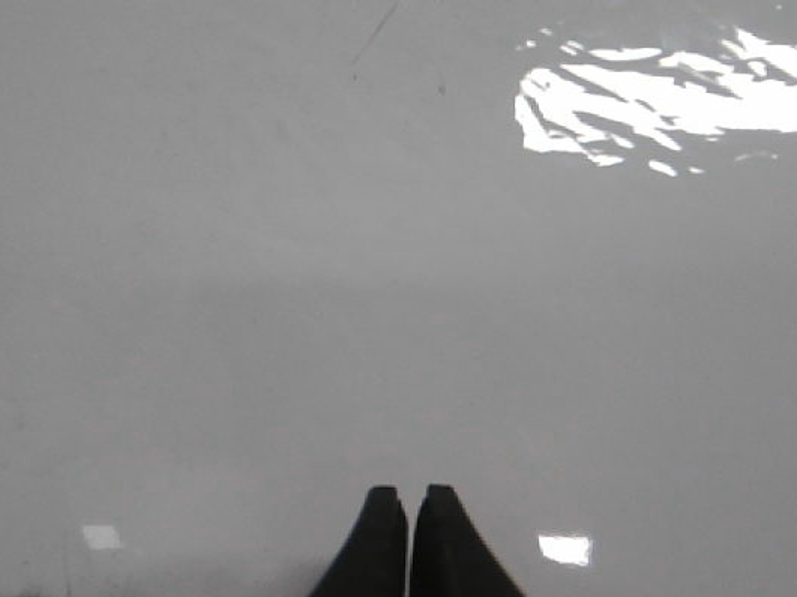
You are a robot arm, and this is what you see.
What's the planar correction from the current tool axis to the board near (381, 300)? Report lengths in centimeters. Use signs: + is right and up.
(-0.5, 2.2)
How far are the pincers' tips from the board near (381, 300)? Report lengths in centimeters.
5.8
